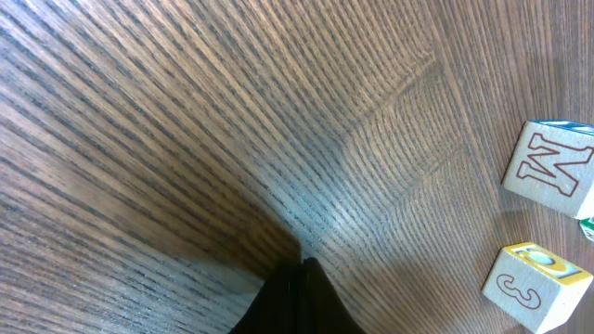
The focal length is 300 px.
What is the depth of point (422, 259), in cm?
12.9
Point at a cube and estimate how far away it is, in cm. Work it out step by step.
Location: (536, 284)
Edge pixels: (513, 317), (553, 254)
Apparent size = √((553 - 513)² + (317 - 254)²) = 75 px
Physical size ≈ 3.9 cm
Depth = focal length × physical size / apparent size = 300 × 3.9 / 75 = 15.6 cm
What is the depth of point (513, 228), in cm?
15.6
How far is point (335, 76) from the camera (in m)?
0.08
